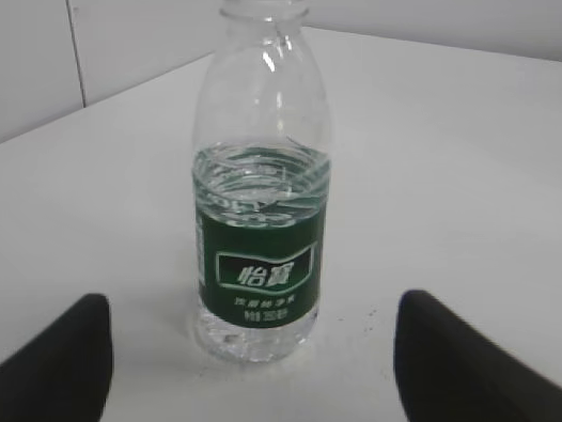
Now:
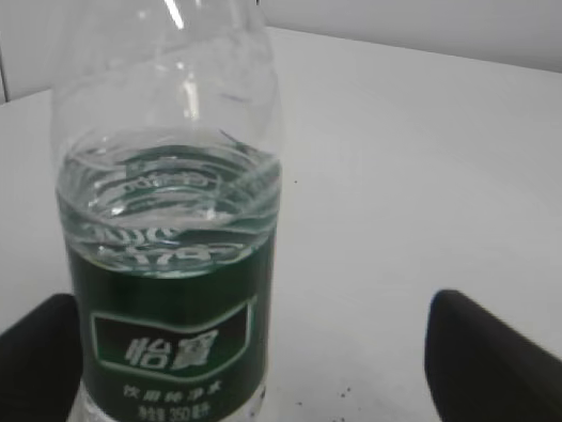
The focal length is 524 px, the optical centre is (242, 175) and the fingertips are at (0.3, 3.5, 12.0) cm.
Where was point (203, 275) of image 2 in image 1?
[286, 227]
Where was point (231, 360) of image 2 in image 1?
[301, 281]
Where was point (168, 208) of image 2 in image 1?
[261, 188]
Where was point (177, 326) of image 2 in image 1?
[270, 258]
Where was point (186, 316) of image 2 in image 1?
[275, 252]
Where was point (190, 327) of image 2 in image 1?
[278, 259]
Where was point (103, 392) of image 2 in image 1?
[219, 304]
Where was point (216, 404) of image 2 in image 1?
[291, 310]
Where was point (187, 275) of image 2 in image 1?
[277, 227]
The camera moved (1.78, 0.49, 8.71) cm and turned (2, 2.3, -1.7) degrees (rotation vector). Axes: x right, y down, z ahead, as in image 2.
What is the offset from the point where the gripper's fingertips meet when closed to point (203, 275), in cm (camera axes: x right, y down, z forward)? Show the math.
Match in image 1: (286, 227)
Lens distortion: small
With the camera's turn undone = (286, 227) rotated by (-2, -2.3, 1.7) degrees = (263, 246)
Shift in x = 263 − 203 = 60 px
Pixels from centre = 263 − 242 = 21 px
Depth = (focal length × move right − pixels from centre × move ahead) / shift = (524 × 1.78 − 21 × 8.71) / 60 = (932.72 − 182.91) / 60 = 749.81 / 60 = 12.5 cm
Right of the camera = (x − centre x) × depth / focal length = (203 − 242) × 12.5 / 524 = -0.9 cm
Down from the camera = (y − centre y) × depth / focal length = (275 − 175) × 12.5 / 524 = 2.4 cm
From the fingertips = (right, down, depth) − fingertips = (-0.9, 2.4, 12.5) − (0.3, 3.5, 12.0) = (-1.2, -1.1, 0.5) cm
Would closing now pinch that exact spot? maybe
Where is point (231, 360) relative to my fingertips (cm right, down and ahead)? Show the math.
Match in image 1: (301, 281)
Lens distortion: small
With the camera's turn undone = (301, 281) rotated by (-2, -2.3, 1.7) degrees = (277, 301)
Shift in y = 301 − 360 = -59 px
Pixels from centre = 301 − 175 = 126 px
Depth = (focal length × move down − pixels from centre × move ahead) / shift = (524 × 0.49 − 126 × 8.71) / (-59) = (256.76 − 1097.46) / (-59) = -840.7 / (-59) = 14.2 cm
Right of the camera = (x − centre x) × depth / focal length = (231 − 242) × 14.2 / 524 = -0.3 cm
Down from the camera = (y − centre y) × depth / focal length = (360 − 175) × 14.2 / 524 = 5.0 cm
From the fingertips = (right, down, depth) − fingertips = (-0.3, 5.0, 14.2) − (0.3, 3.5, 12.0) = (-0.6, 1.5, 2.2) cm
Would closing now pinch that exact spot? no
